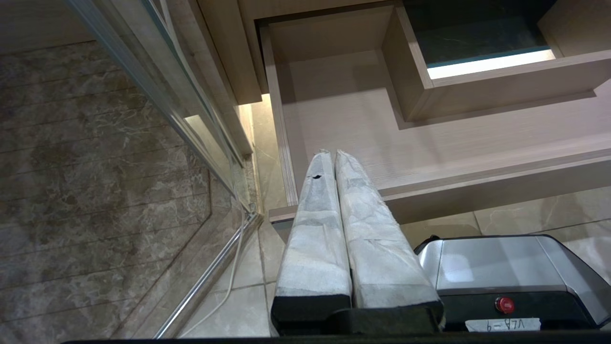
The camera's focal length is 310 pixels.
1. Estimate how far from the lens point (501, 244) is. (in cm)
Point (501, 244) sits about 55.7 centimetres away.
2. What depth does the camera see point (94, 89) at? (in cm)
I'd say 95.9 centimetres.
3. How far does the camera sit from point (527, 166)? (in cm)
40.7 centimetres, roughly.
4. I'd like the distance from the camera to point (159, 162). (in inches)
Around 34.4 inches.
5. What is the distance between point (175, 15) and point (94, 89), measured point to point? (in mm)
My estimate is 716 millimetres.
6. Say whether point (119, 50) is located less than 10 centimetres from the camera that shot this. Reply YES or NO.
NO.
